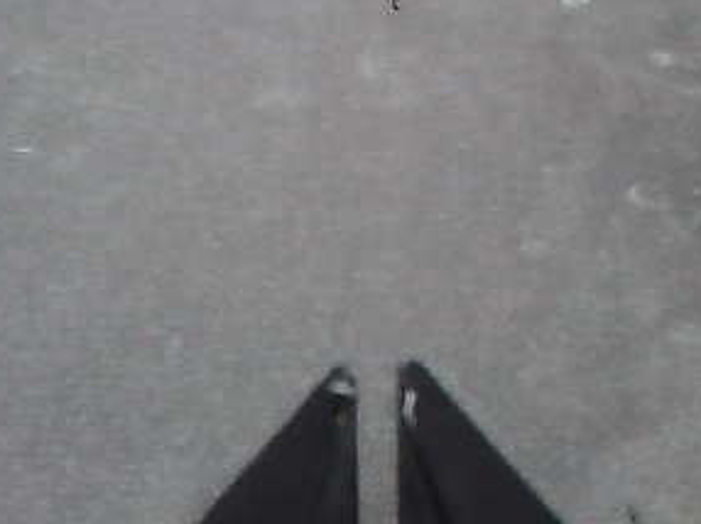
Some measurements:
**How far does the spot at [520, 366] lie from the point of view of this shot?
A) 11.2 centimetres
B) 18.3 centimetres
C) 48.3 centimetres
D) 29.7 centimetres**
D

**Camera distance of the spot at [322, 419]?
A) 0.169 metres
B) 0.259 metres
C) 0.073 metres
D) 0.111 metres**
D

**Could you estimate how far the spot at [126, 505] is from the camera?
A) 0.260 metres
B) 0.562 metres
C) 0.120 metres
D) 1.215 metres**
A

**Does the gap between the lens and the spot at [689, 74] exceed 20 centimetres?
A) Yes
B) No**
A

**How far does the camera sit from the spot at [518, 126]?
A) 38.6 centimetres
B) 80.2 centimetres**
A

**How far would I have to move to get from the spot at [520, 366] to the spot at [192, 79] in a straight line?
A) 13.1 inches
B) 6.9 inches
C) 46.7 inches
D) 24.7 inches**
B

